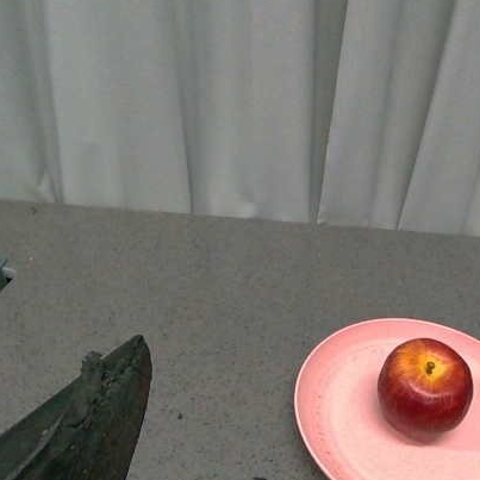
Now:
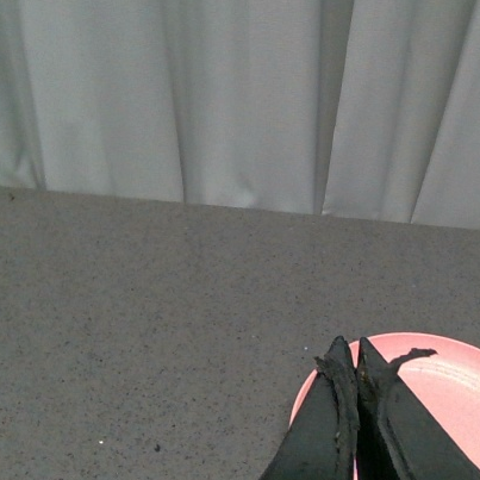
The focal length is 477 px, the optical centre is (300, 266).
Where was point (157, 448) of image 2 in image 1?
[180, 416]
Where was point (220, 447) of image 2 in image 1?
[235, 414]
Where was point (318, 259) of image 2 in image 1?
[315, 260]
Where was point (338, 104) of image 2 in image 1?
[330, 123]
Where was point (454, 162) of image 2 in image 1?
[434, 174]
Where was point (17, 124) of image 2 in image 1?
[39, 144]
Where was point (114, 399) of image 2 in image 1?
hidden
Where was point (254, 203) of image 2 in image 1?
[255, 213]
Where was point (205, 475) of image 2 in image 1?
[222, 437]
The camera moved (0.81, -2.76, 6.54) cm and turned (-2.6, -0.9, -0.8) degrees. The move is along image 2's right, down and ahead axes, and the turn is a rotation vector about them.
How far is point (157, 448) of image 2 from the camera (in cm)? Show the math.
In image 1: (180, 416)
Lens distortion: small
Corrected for the turn = (180, 416) rotated by (2.6, 0.9, 0.8) degrees = (188, 390)
Disparity in y = 390 - 448 = -58 px
Pixels from centre = 390 - 266 = 124 px
Depth = (focal length · move down - pixels from centre · move ahead) / disparity = (477 · (-2.76) - 124 · 6.54) / (-58) = (-1316.52 - 810.96) / (-58) = -2127.48 / (-58) = 36.7 cm
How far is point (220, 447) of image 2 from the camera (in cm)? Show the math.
In image 1: (235, 414)
Lens distortion: small
Corrected for the turn = (235, 414) rotated by (2.6, 0.9, 0.8) degrees = (242, 389)
Disparity in y = 389 - 447 = -58 px
Pixels from centre = 389 - 266 = 123 px
Depth = (focal length · move down - pixels from centre · move ahead) / disparity = (477 · (-2.76) - 123 · 6.54) / (-58) = (-1316.52 - 804.42) / (-58) = -2120.94 / (-58) = 36.6 cm
